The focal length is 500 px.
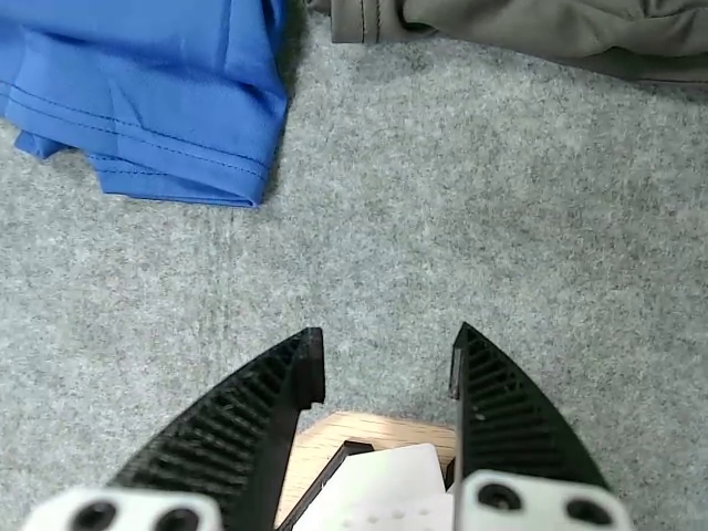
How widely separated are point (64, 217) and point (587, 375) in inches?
10.14

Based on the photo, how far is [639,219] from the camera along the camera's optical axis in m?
0.22

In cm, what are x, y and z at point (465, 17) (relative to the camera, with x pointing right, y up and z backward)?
(5.2, 10.1, -21.1)

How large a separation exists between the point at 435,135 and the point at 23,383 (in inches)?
9.34

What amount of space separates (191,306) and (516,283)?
0.502ft

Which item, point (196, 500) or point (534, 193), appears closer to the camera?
point (196, 500)

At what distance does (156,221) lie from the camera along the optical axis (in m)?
0.24

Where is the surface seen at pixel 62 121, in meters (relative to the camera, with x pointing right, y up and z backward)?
(-0.118, 0.059, -0.215)

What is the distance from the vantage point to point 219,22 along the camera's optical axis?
202 millimetres

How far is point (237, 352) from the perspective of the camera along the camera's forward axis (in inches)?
9.62

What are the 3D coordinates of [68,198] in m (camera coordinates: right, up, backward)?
(-0.132, 0.029, -0.244)

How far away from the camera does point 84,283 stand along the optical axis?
0.25 m

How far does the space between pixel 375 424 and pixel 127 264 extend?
0.467 ft

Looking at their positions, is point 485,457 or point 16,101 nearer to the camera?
point 485,457

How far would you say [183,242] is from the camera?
241 mm

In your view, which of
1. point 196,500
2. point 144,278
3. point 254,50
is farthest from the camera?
point 144,278

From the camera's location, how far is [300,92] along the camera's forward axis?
0.23 m

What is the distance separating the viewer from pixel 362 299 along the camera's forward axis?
236 mm

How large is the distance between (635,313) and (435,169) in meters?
0.11

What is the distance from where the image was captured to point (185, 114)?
21.8cm

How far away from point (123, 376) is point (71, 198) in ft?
0.30

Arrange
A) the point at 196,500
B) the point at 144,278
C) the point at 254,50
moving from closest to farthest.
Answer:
the point at 196,500
the point at 254,50
the point at 144,278

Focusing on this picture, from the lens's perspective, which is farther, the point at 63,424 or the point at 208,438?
the point at 63,424
